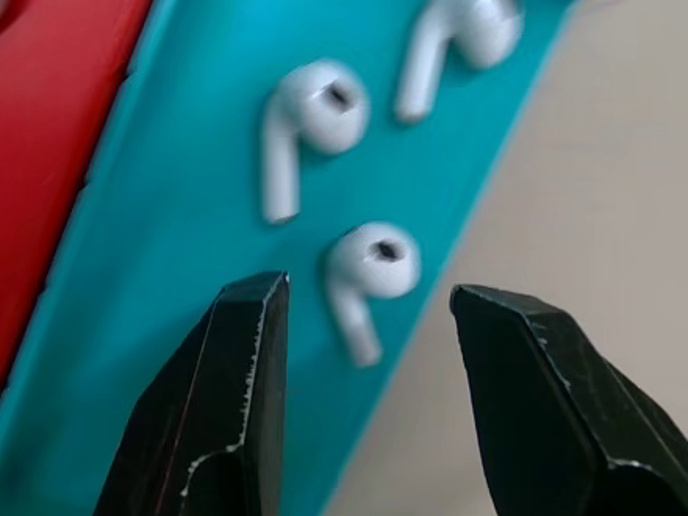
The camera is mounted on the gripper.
- sensor-to-spot at pixel column 41, row 243 distance (cm): 10.8
- estimated depth of the spot at pixel column 476, row 32 (cm): 12.0
- 3D distance between the spot at pixel column 218, row 177 and the spot at pixel column 72, row 0 (cm): 3.8
- the spot at pixel column 158, row 21 z distance from camera (cm): 9.8
- the spot at pixel column 166, row 207 range from camera (cm): 11.5
